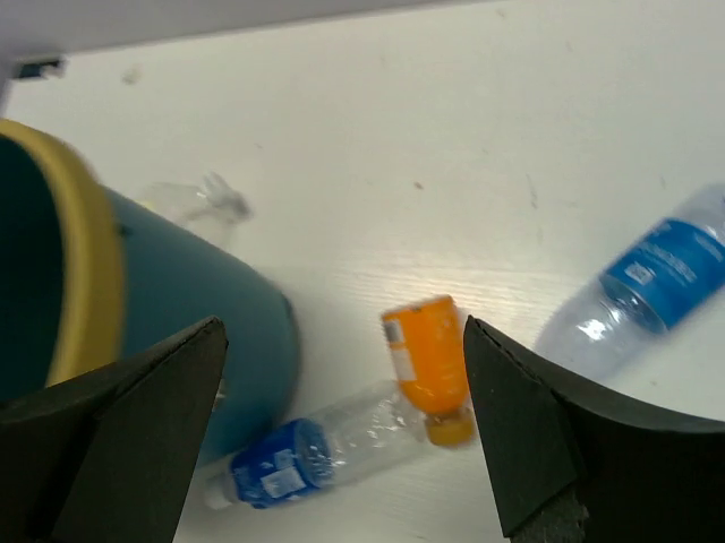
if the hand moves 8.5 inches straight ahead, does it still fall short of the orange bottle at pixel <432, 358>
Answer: No.
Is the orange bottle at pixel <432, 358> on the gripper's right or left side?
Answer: Right.
